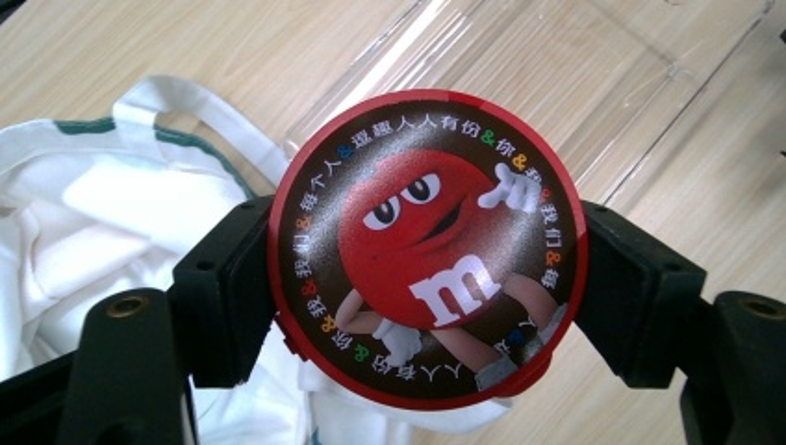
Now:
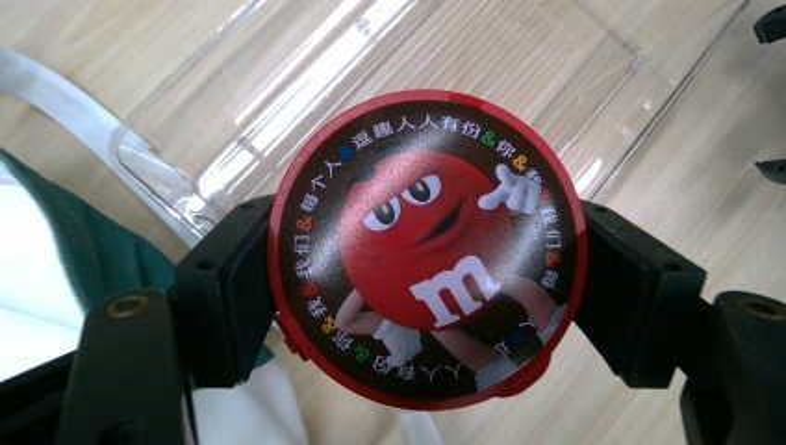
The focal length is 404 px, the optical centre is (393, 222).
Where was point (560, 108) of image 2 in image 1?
[605, 112]
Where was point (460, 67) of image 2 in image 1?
[519, 82]
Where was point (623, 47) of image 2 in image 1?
[661, 59]
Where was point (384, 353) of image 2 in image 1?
moved
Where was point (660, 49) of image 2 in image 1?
[696, 58]
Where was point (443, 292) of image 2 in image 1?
moved
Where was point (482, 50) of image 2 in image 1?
[538, 67]
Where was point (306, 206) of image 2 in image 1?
moved
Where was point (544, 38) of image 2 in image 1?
[590, 54]
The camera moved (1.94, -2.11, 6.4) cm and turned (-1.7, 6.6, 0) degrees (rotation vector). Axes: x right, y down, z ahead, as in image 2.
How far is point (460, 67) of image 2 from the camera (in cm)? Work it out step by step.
In image 1: (519, 82)
Lens distortion: small
Corrected for the turn = (519, 82) rotated by (1.7, -6.6, 0) degrees = (471, 73)
Disparity in x = 471 - 460 = 11 px
Pixels from centre = 471 - 393 = 78 px
Depth = (focal length × move right - pixels from centre × move ahead) / disparity = (404 × 1.94 - 78 × 6.4) / 11 = (783.76 - 499.2) / 11 = 284.56 / 11 = 25.9 cm
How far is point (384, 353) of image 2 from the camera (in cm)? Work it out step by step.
In image 1: it moved, so can't triangulate
Depth ≈ 8.2 cm
